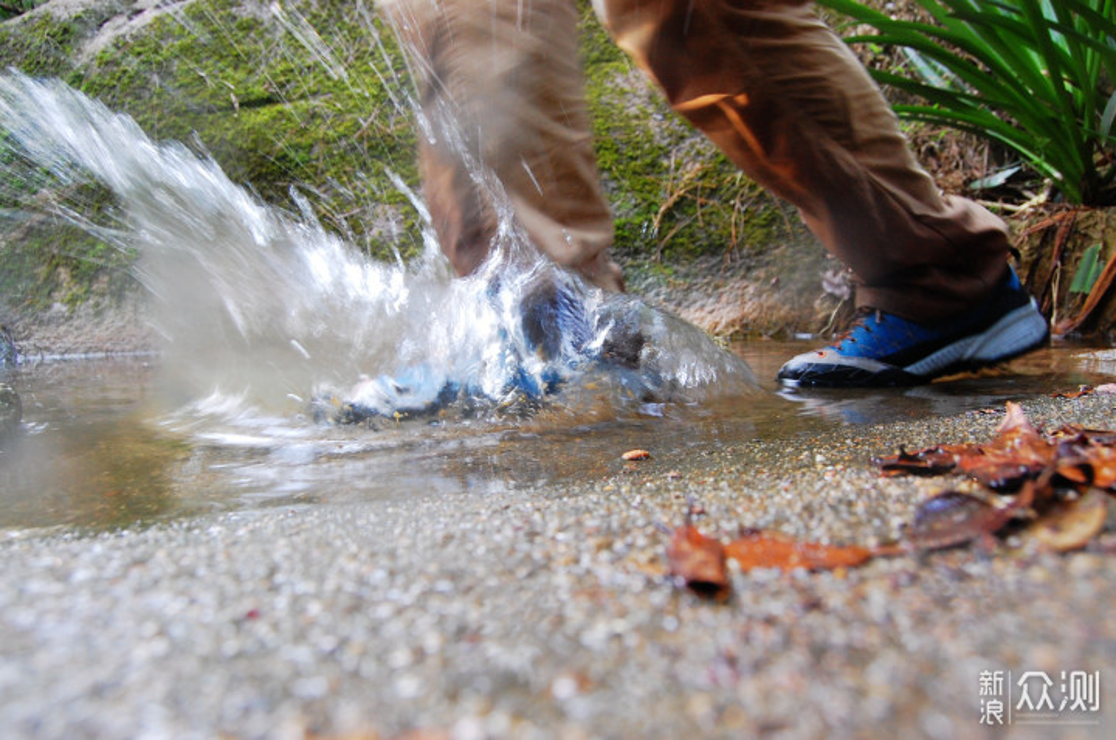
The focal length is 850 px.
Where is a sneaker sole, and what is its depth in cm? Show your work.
Pixel: (938, 362)
Opposite edges: (786, 383), (1047, 331)
Size in pixels = √((1047 - 786)² + (383 - 331)²) = 266 px
Actual size ≈ 31.4 cm
Distance from the camera = focal length · actual size / size in pixels = 850 · 31.4 / 266 = 100.3 cm
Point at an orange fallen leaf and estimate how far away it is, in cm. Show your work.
Pixel: (791, 553)
Opposite edges: (726, 548), (868, 557)
Size in pixels = √((868 - 726)² + (557 - 548)²) = 142 px
Actual size ≈ 6.2 cm
Distance from the camera = focal length · actual size / size in pixels = 850 · 6.2 / 142 = 37.1 cm
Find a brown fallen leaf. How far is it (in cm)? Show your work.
Pixel: (983, 458)
Opposite edges: (879, 467), (1056, 447)
Size in pixels = √((1056 - 879)² + (467 - 447)²) = 178 px
Actual size ≈ 9.5 cm
Distance from the camera = focal length · actual size / size in pixels = 850 · 9.5 / 178 = 45.4 cm
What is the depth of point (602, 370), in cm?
86.7
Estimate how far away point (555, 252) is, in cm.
89.3
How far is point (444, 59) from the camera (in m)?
0.841
